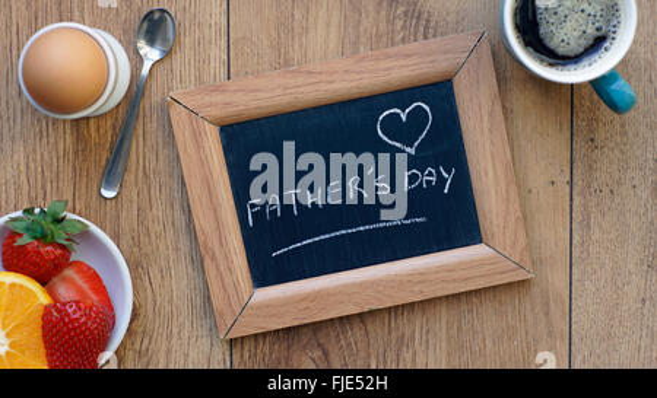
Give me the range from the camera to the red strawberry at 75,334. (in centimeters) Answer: Close to 58.2 centimeters.
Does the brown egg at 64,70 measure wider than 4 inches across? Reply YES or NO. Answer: NO.
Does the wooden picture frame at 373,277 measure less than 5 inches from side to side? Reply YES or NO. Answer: NO.
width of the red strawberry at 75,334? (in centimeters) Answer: Something like 4.4 centimeters.
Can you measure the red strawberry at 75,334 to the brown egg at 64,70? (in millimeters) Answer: 159 millimeters or so.
